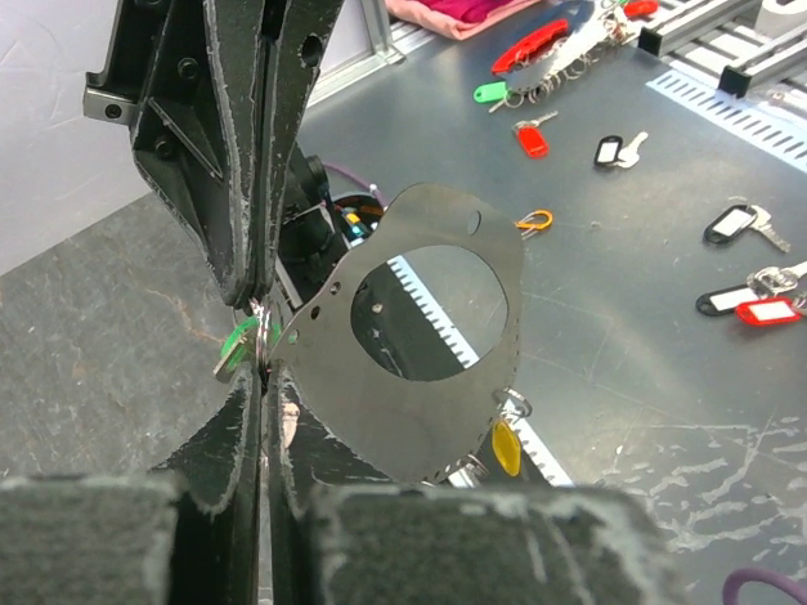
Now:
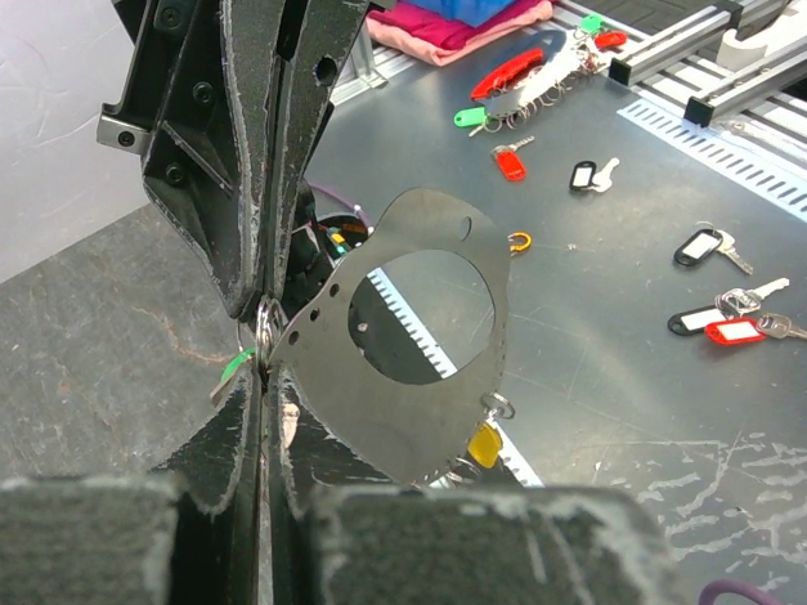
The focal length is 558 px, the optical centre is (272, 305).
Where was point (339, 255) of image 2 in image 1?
[353, 237]
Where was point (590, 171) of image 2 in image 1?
[616, 146]
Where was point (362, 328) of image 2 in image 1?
[377, 309]
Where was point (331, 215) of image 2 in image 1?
[346, 195]
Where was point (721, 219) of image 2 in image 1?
[756, 194]
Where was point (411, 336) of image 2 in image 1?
[427, 317]
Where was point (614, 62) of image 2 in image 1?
[644, 31]
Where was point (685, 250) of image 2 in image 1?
[716, 227]
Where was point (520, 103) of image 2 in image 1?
[543, 77]
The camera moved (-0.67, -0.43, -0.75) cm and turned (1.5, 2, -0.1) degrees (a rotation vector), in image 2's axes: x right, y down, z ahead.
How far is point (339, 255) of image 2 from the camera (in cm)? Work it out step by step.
Same point in image 1: (353, 237)
Lens distortion: small
Without the rotation = (353, 237) rotated by (-1.5, -2, 0.1) degrees = (333, 252)
Disparity in x = 333 - 339 = -6 px, too small to triangulate
Estimated depth ≈ 66.9 cm
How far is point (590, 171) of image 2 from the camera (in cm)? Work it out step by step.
Same point in image 1: (616, 146)
Lens distortion: small
Without the rotation = (616, 146) rotated by (-1.5, -2, 0.1) degrees = (588, 165)
Disparity in y = 165 - 171 = -6 px, too small to triangulate
Estimated depth ≈ 60.1 cm
